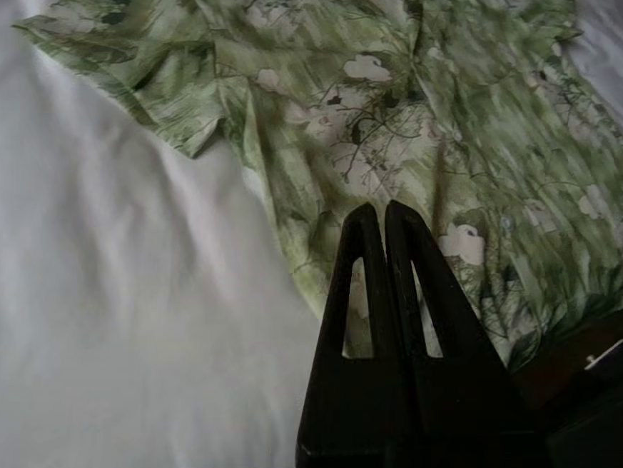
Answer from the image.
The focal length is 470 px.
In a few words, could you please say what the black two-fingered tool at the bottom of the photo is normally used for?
Gripping and picking up objects
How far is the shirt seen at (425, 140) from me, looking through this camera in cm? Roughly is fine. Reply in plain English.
I'd estimate 46 cm.
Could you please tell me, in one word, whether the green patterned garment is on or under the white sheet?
On
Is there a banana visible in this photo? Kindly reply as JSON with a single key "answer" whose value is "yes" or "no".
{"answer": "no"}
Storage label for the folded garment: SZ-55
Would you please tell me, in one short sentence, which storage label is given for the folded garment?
The storage label given is SZ-55.
